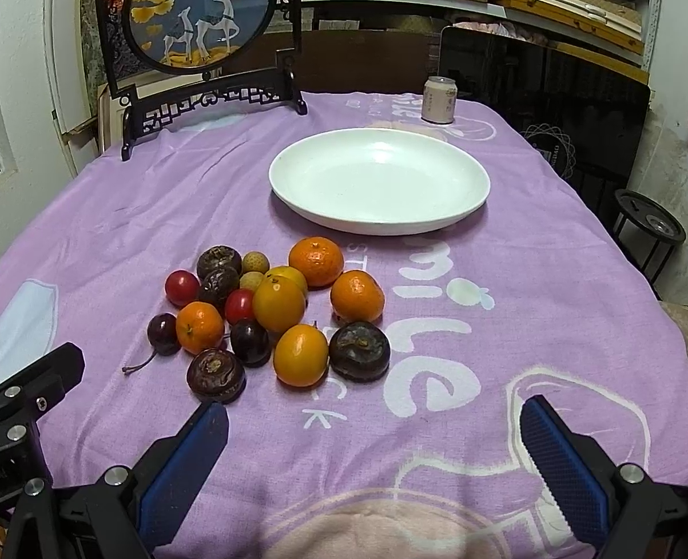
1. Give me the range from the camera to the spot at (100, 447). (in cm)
17 cm.
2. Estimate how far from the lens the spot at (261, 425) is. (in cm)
20 cm.
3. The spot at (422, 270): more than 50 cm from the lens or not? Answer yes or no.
No.
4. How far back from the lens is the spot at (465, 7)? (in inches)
39 in.
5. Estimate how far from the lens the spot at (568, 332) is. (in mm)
244 mm.
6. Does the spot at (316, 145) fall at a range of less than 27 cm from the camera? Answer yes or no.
No.
